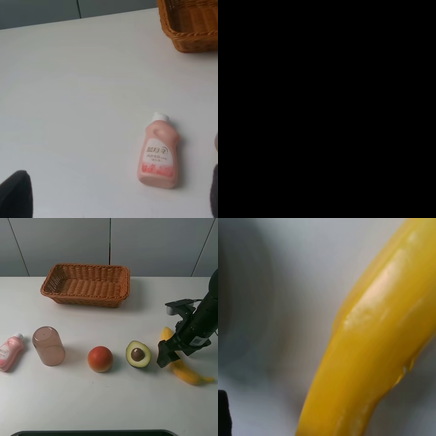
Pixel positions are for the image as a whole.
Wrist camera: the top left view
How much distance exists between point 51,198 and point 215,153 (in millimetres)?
274

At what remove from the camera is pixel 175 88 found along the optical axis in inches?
18.40

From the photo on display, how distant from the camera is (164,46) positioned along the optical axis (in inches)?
21.40

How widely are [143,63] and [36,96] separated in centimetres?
25.2

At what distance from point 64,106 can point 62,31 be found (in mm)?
261

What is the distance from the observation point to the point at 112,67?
0.520 meters

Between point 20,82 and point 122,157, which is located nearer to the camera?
point 122,157

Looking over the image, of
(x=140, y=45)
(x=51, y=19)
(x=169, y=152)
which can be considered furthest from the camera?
(x=51, y=19)

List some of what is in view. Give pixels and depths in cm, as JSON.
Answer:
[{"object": "bottle", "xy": [157, 153], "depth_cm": 34.5}]

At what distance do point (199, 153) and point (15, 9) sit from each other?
72.3 cm

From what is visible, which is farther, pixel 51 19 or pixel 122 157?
pixel 51 19

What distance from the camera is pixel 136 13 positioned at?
632mm

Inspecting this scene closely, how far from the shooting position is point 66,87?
49.4cm

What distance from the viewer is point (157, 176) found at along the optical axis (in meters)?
0.327

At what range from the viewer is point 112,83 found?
1.609 ft

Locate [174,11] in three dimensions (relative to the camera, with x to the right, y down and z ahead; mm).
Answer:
(173, -261, 593)

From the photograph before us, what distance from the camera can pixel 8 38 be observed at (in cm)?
61.5

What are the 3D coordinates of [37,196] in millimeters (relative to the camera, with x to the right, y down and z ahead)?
(-111, 137, 359)
